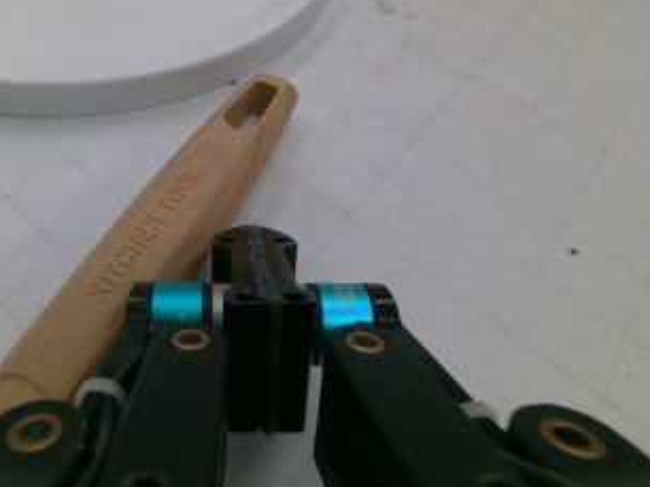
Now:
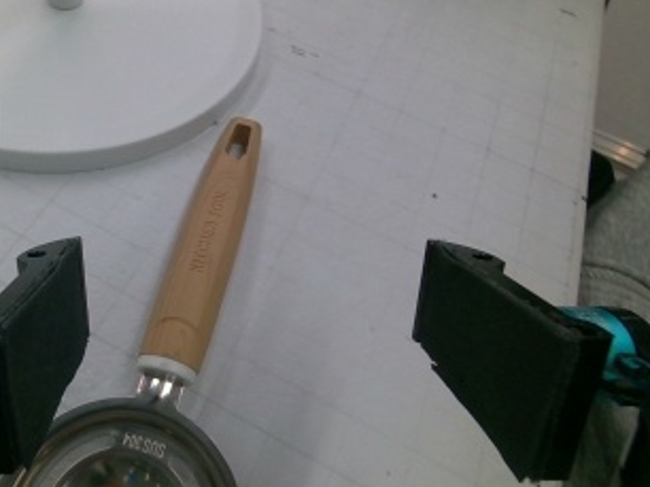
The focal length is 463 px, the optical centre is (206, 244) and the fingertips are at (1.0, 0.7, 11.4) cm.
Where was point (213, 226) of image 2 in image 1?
[157, 226]
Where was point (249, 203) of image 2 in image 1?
[243, 202]
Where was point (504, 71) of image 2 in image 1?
out of view
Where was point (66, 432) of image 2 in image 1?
out of view
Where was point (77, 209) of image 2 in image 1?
out of view
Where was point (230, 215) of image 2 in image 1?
[195, 214]
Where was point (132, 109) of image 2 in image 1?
[108, 39]
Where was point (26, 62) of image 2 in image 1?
out of view
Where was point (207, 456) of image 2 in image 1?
out of view
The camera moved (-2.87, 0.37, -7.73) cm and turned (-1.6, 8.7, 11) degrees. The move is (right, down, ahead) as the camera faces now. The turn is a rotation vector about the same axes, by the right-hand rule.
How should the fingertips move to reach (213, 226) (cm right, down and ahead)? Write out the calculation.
Match in image 1: (157, 226)
Lens distortion: small
Corrected for the turn = (157, 226) rotated by (1.6, -8.7, -11) degrees = (81, 229)
Shift in x = 81 - 213 = -132 px
Pixels from centre = 81 - 206 = -125 px
Depth = (focal length × move right - pixels from centre × move ahead) / shift = (463 × (-2.87) - (-125) × (-7.73)) / (-132) = (-1328.81 - 966.25) / (-132) = -2295.06 / (-132) = 17.4 cm
Right of the camera = (x - centre x) × depth / focal length = (213 - 206) × 17.4 / 463 = 0.3 cm
Down from the camera = (y - centre y) × depth / focal length = (226 - 244) × 17.4 / 463 = -0.7 cm
Offset = (right, down, depth) - fingertips = (0.3, -0.7, 17.4) - (1.0, 0.7, 11.4) = (-0.7, -1.4, 6.0) cm
Would closing now pinch that exact spot? no
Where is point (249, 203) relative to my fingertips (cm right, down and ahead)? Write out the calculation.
Match in image 1: (243, 202)
Lens distortion: small
Corrected for the turn = (243, 202) rotated by (1.6, -8.7, -11) degrees = (163, 189)
Shift in x = 163 - 249 = -86 px
Pixels from centre = 163 - 206 = -43 px
Depth = (focal length × move right - pixels from centre × move ahead) / shift = (463 × (-2.87) - (-43) × (-7.73)) / (-86) = (-1328.81 - 332.39) / (-86) = -1661.2 / (-86) = 19.3 cm
Right of the camera = (x - centre x) × depth / focal length = (249 - 206) × 19.3 / 463 = 1.8 cm
Down from the camera = (y - centre y) × depth / focal length = (203 - 244) × 19.3 / 463 = -1.7 cm
Offset = (right, down, depth) - fingertips = (1.8, -1.7, 19.3) - (1.0, 0.7, 11.4) = (0.8, -2.4, 7.9) cm
Would closing now pinch that exact spot? no
